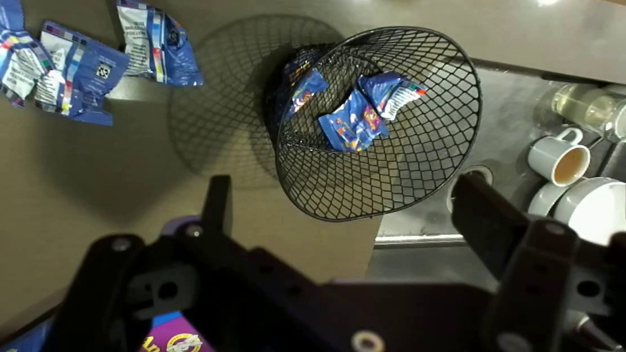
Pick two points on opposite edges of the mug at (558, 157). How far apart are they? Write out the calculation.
Physical size ≈ 8.5 cm
Edge pixels: (550, 182), (565, 140)
Size in the image = √((565 - 550)² + (182 - 140)²) = 45 px
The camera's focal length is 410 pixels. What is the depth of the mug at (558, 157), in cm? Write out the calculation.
Distance = focal length · physical size / size in the image = 410 · 8.5 / 45 = 77.4 cm
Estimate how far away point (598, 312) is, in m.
0.114
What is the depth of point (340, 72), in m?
0.433
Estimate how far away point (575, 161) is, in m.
0.803
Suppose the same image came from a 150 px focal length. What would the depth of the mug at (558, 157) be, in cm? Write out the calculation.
Distance = focal length · physical size / size in the image = 150 · 8.5 / 45 = 28.3 cm
